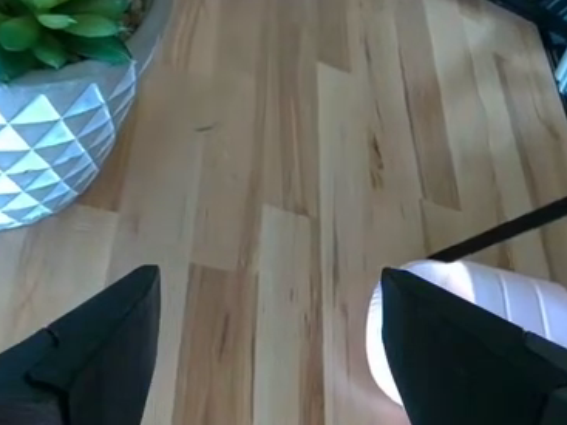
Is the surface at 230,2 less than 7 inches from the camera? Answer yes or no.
No
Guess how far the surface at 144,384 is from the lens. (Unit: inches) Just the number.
3.5
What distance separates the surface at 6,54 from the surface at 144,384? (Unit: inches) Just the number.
4.2
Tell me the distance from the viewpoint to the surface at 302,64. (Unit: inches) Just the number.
15.7
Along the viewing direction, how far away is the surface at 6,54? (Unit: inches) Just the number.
5.4
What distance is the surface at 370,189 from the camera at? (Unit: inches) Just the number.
14.9
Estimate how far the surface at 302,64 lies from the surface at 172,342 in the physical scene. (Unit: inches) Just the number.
9.6
